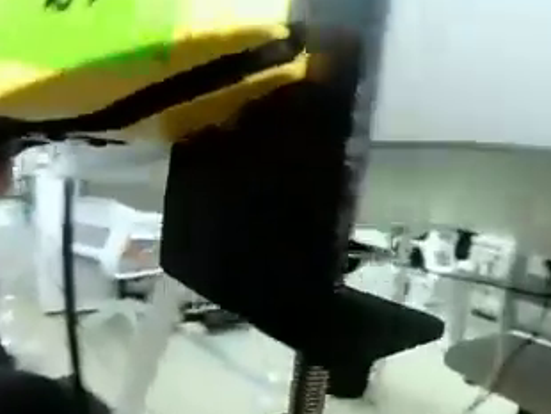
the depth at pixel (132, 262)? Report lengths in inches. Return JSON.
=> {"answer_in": 56.7}
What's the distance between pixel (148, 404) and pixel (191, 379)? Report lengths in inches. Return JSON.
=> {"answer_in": 9.3}
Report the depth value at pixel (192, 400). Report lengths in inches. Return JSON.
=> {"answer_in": 43.3}
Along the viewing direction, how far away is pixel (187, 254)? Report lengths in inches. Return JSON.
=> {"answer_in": 2.7}
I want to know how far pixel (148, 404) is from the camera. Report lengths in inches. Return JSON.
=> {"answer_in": 40.6}
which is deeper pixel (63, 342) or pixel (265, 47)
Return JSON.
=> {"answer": "pixel (63, 342)"}
